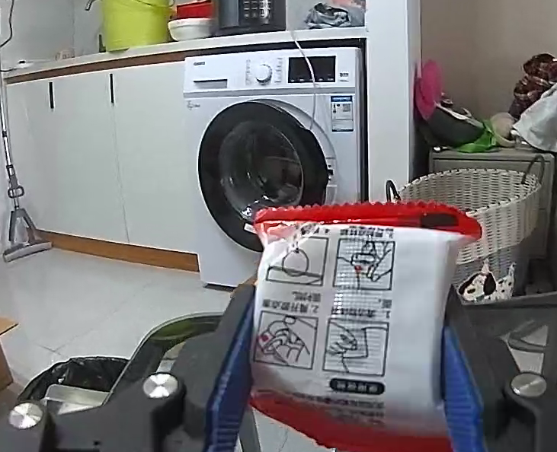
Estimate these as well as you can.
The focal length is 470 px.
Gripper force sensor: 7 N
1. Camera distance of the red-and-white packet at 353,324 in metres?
0.10
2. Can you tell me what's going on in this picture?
A gripper is holding a packet with printed instruction drawings in a room with a white front-loading washing machine, white cabinets and a woven basket.
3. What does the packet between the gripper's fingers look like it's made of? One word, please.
Plastic
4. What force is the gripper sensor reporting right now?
7 N
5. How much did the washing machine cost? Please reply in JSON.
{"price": null, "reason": "The photo doesn't show what the washing machine cost."}
